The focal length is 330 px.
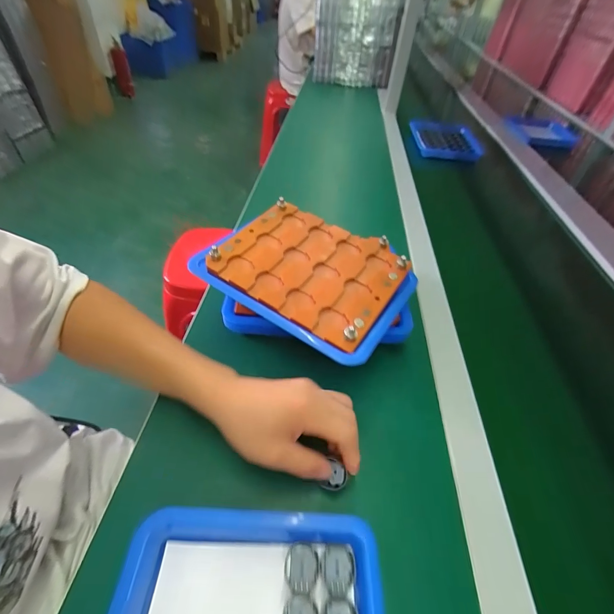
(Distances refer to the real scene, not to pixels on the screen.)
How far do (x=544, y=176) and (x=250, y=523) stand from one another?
4.513 feet

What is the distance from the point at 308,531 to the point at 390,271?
258mm

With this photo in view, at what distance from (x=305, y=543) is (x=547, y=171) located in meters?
1.324

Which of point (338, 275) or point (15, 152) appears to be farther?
point (15, 152)

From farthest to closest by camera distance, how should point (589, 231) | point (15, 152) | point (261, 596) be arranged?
point (15, 152) → point (589, 231) → point (261, 596)

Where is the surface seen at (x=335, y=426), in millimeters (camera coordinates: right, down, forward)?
(22, 94, 258)

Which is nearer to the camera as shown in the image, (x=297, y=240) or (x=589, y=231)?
(x=297, y=240)

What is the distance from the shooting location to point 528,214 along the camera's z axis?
152.1 centimetres

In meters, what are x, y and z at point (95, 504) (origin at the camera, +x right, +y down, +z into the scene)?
(-0.211, 0.197, 0.326)

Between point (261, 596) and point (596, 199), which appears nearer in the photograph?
point (261, 596)

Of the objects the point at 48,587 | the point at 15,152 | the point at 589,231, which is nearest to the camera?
the point at 48,587

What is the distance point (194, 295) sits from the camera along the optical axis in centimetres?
85.8

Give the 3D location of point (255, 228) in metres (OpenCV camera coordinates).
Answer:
(-0.062, -0.093, 0.392)

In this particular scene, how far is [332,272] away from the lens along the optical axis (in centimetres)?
36.3

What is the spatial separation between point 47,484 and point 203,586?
5.86 inches

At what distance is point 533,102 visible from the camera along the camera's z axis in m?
1.459

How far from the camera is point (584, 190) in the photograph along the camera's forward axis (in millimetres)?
1137

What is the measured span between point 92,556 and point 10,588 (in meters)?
0.056

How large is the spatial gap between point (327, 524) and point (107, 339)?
25.3cm

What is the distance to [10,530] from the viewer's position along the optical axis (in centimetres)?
24.0

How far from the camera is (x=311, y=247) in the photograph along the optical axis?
1.257 feet

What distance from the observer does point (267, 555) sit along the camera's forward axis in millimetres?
246

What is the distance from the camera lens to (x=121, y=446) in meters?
0.397
